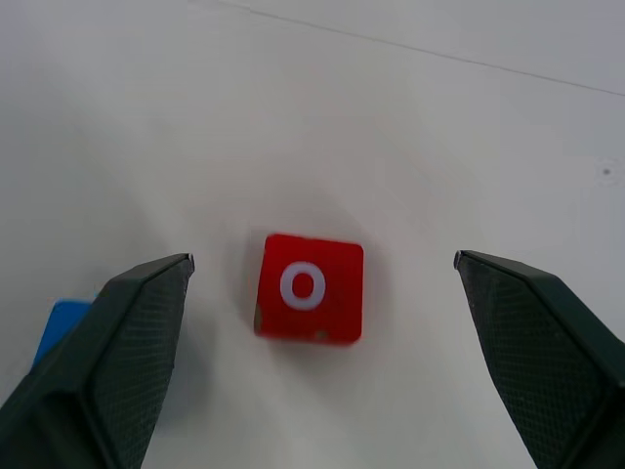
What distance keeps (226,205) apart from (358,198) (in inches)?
1.87

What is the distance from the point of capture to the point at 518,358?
7.4 centimetres

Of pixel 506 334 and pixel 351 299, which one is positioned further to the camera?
pixel 351 299

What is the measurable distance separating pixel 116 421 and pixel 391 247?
9.7 cm

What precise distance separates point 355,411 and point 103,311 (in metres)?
0.078

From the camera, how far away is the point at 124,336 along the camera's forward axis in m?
0.063

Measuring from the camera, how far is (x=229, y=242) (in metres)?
0.129

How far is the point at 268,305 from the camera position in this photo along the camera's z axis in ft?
0.354

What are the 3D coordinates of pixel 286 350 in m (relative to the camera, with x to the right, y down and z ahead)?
(-0.006, 0.036, 0.119)

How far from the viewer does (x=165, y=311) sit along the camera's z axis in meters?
0.083

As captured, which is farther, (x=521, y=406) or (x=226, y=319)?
(x=226, y=319)

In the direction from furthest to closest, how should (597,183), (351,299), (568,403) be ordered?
(597,183), (351,299), (568,403)

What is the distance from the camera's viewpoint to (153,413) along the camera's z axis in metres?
0.076

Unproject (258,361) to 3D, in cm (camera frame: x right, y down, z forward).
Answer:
(-1.5, 3.8, 11.7)

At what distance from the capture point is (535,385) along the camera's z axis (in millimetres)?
68

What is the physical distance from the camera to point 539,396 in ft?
0.222

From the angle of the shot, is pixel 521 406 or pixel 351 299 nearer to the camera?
pixel 521 406

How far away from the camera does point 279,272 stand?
112 mm

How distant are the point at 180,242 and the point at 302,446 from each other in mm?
72

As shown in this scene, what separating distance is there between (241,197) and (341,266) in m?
0.045

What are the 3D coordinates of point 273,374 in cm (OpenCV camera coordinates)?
(-1.0, 4.2, 11.6)

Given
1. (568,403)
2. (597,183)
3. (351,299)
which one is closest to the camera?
(568,403)
